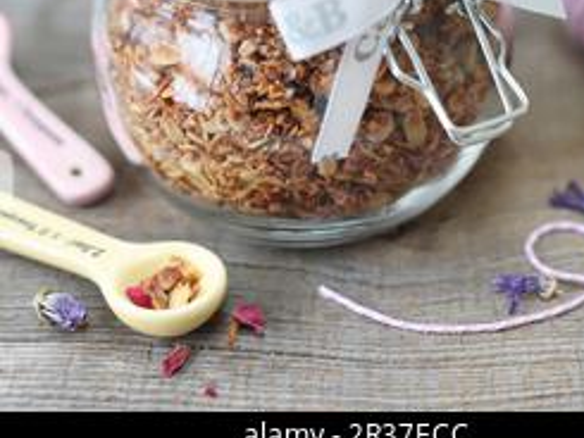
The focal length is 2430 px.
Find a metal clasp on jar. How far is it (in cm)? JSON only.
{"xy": [427, 84], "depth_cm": 68.2}
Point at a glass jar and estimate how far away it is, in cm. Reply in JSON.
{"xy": [256, 91], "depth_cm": 68.7}
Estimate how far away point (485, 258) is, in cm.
72.5
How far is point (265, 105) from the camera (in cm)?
68.7
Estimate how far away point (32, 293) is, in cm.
70.5
